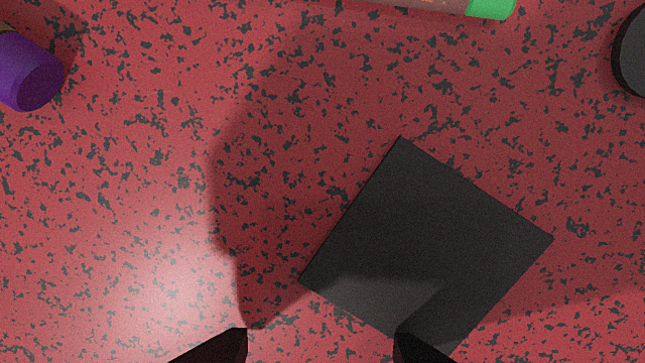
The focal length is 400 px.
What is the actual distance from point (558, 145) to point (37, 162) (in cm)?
14.7

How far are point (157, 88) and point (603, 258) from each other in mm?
134

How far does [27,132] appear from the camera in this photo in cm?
11.5

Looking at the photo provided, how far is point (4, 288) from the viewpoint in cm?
13.0

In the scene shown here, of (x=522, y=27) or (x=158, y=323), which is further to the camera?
(x=158, y=323)

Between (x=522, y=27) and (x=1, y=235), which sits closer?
(x=522, y=27)

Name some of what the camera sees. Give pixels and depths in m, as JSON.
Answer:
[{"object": "tile", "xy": [422, 251], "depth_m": 0.115}]

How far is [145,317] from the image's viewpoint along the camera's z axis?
0.130 metres

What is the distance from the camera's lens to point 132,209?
12.0cm

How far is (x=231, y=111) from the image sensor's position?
110mm

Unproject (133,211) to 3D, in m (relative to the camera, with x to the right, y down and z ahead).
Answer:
(-0.056, 0.009, 0.120)

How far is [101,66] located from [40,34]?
17 mm

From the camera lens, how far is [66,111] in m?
0.113

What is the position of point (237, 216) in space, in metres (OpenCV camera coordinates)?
(-0.025, 0.010, 0.118)

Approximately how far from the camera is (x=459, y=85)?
0.343 ft

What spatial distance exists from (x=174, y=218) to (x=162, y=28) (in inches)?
2.08

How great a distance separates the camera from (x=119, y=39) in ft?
0.349

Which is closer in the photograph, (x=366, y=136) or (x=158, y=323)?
(x=366, y=136)
